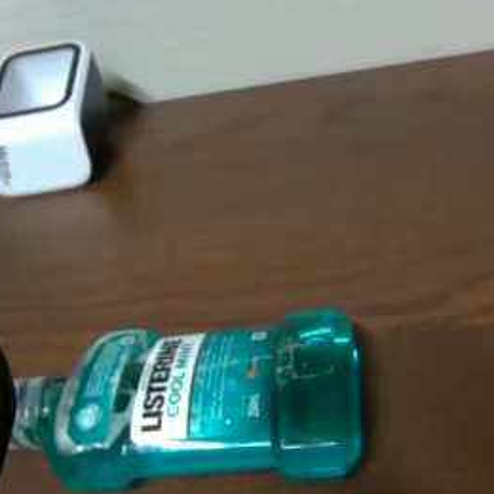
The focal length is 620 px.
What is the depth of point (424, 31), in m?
0.578
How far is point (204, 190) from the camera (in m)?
0.463
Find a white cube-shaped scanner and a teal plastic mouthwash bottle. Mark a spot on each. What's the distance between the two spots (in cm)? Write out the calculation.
White cube-shaped scanner: at (38, 132), depth: about 46.7 cm
Teal plastic mouthwash bottle: at (232, 399), depth: about 25.1 cm
Difference across the image: about 21.3 cm
Depth difference = 46.7 - 25.1 = 21.6 cm
Total distance = sqrt(difference across the image^2 + depth difference^2) = sqrt(21.3^2 + 21.6^2) = 30.3 cm
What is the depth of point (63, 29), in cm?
58.0
